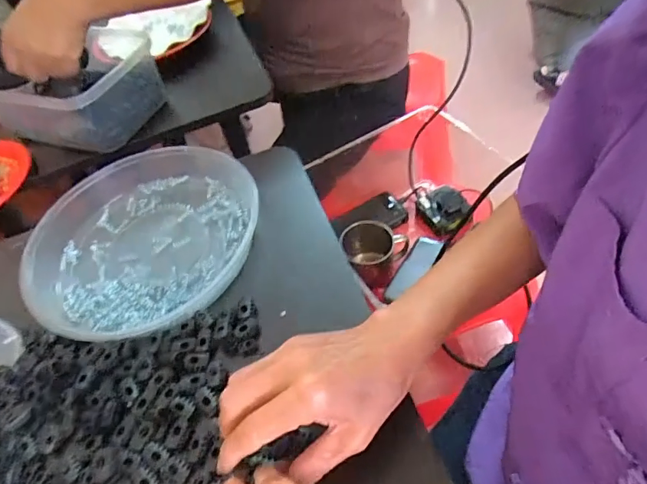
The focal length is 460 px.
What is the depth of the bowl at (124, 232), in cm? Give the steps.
Edges: (23, 303), (256, 186)
True span ~ 26.9 cm
Apparent span = sqrt((256 - 23)**2 + (303 - 186)**2) = 261 px
Distance from the camera = focal length * true span / apparent span = 460 * 26.9 / 261 = 47.4 cm
